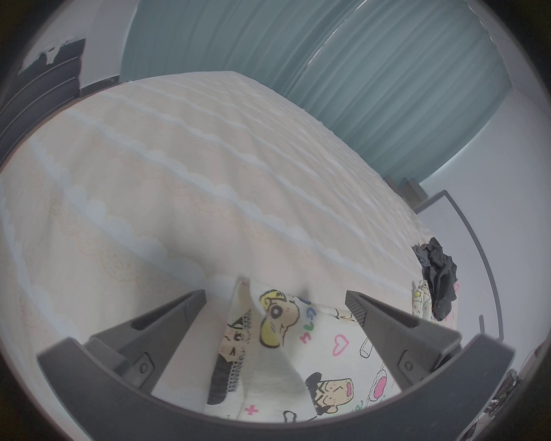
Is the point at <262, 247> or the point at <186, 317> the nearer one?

point at <186, 317>

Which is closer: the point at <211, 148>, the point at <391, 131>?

point at <211, 148>

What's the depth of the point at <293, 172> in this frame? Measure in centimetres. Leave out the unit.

22.9

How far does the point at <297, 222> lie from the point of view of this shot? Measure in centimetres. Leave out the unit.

17.0

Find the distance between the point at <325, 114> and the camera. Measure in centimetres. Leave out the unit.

98.7

